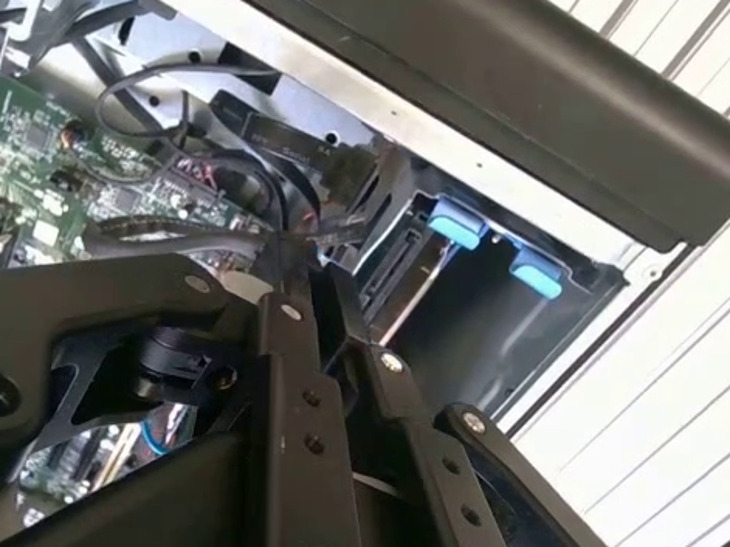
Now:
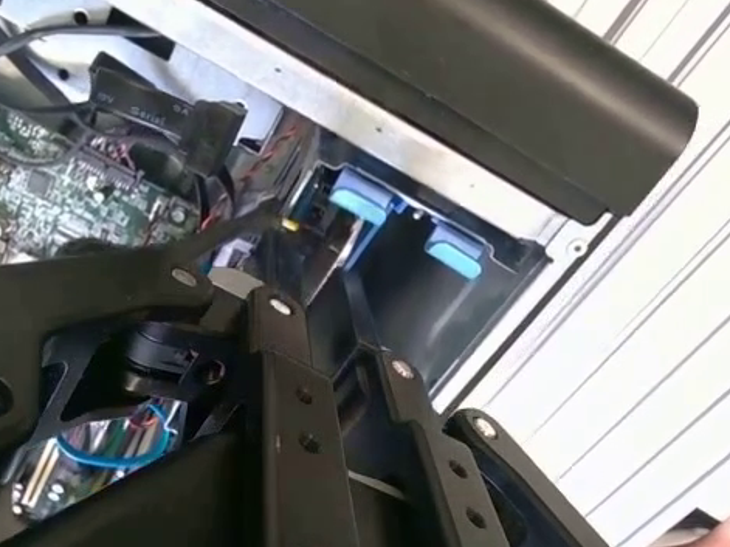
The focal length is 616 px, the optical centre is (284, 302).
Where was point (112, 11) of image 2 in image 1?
[223, 52]
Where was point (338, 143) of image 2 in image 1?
[430, 173]
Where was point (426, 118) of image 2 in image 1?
[523, 156]
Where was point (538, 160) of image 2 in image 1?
[621, 195]
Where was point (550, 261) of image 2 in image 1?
[627, 284]
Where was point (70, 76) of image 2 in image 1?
[160, 103]
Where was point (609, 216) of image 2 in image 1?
[684, 245]
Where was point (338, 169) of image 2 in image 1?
[435, 198]
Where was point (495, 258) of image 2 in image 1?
[572, 279]
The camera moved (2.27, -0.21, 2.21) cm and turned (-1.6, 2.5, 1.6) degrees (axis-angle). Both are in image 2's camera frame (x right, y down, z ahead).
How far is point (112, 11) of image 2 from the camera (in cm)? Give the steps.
Same point in image 1: (223, 52)
Lens distortion: small
Corrected for the turn = (223, 52) rotated by (1.6, -2.5, -1.6) degrees = (187, 32)
Parallax in x = 187 − 112 = 75 px
Pixels from centre = 187 − 284 = -97 px
Depth = (focal length × move right − pixels from centre × move ahead) / parallax = (616 × 2.27 − (-97) × 2.21) / 75 = (1398.32 − (-214.37)) / 75 = 1612.69 / 75 = 21.5 cm
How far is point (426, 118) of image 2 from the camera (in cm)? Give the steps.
Same point in image 1: (523, 156)
Lens distortion: small
Corrected for the turn = (523, 156) rotated by (1.6, -2.5, -1.6) degrees = (490, 134)
Parallax in x = 490 − 426 = 64 px
Pixels from centre = 490 − 284 = 206 px
Depth = (focal length × move right − pixels from centre × move ahead) / parallax = (616 × 2.27 − 206 × 2.21) / 64 = (1398.32 − 455.26) / 64 = 943.06 / 64 = 14.7 cm
